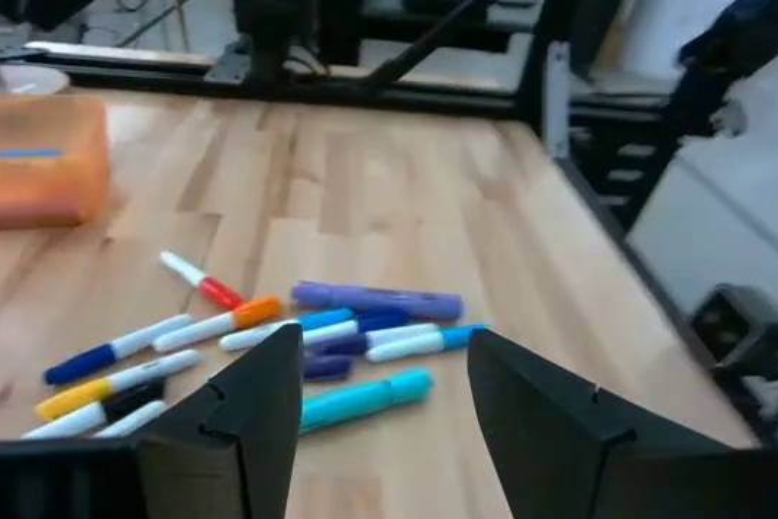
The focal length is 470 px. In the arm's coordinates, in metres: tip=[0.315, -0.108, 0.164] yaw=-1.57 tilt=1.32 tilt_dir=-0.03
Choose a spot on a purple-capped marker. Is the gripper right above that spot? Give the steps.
Purple-capped marker: at (323, 368)
Spot straight below the gripper: below the image
Gap right in the image ≈ -0.007 m
Gap up in the image ≈ 0.119 m
Image right, in the arm's axes = (cos(yaw), sin(yaw)) = (cos(-1.57), sin(-1.57)) = (0.001, -1.000)
Image up, in the arm's axes = (-sin(yaw), cos(yaw)) = (1.000, 0.001)
Move = gap right × image right + gap up × image up = -0.007 × (0.001, -1.000) + 0.119 × (1.000, 0.001) = (0.119, 0.007) m
Goal = tip + move = (0.315, -0.108) + (0.119, 0.007) = (0.434, -0.101) m
Length of the move = √(0.119² + 0.007²) = 0.119 m
Lined up (within 0.02 m)? 0.119 ≥ 0.02, so no
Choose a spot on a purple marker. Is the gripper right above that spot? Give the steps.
Purple marker: at (439, 306)
Spot straight below the gripper: below the image
Gap right in the image ≈ 0.071 m
Gap up in the image ≈ 0.175 m
Image right, in the arm's axes = (cos(yaw), sin(yaw)) = (cos(-1.57), sin(-1.57)) = (0.001, -1.000)
Image up, in the arm's axes = (-sin(yaw), cos(yaw)) = (1.000, 0.001)
Move = gap right × image right + gap up × image up = 0.071 × (0.001, -1.000) + 0.175 × (1.000, 0.001) = (0.175, -0.071) m
Goal = tip + move = (0.315, -0.108) + (0.175, -0.071) = (0.490, -0.179) m
Length of the move = √(0.175² + (-0.071)²) = 0.189 m
Lined up (within 0.02 m)? 0.189 ≥ 0.02, so no
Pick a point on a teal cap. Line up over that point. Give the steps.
Teal cap: at (455, 335)
Spot straight below the gripper: below the image
Gap right in the image ≈ 0.081 m
Gap up in the image ≈ 0.156 m
Image right, in the arm's axes = (cos(yaw), sin(yaw)) = (cos(-1.57), sin(-1.57)) = (0.001, -1.000)
Image up, in the arm's axes = (-sin(yaw), cos(yaw)) = (1.000, 0.001)
Move = gap right × image right + gap up × image up = 0.081 × (0.001, -1.000) + 0.156 × (1.000, 0.001) = (0.156, -0.081) m
Goal = tip + move = (0.315, -0.108) + (0.156, -0.081) = (0.471, -0.189) m
Length of the move = √(0.156² + (-0.081)²) = 0.176 m
Lined up before the move (within 0.02 m)? 0.176 ≥ 0.02, so no
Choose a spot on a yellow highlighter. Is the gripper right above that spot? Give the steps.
Yellow highlighter: at (94, 390)
Spot straight below the gripper: below the image
Gap right in the image ≈ -0.131 m
Gap up in the image ≈ 0.091 m
Image right, in the arm's axes = (cos(yaw), sin(yaw)) = (cos(-1.57), sin(-1.57)) = (0.001, -1.000)
Image up, in the arm's axes = (-sin(yaw), cos(yaw)) = (1.000, 0.001)
Move = gap right × image right + gap up × image up = -0.131 × (0.001, -1.000) + 0.091 × (1.000, 0.001) = (0.091, 0.131) m
Goal = tip + move = (0.315, -0.108) + (0.091, 0.131) = (0.406, 0.023) m
Length of the move = √(0.091² + 0.131²) = 0.160 m
Lined up (within 0.02 m)? 0.160 ≥ 0.02, so no
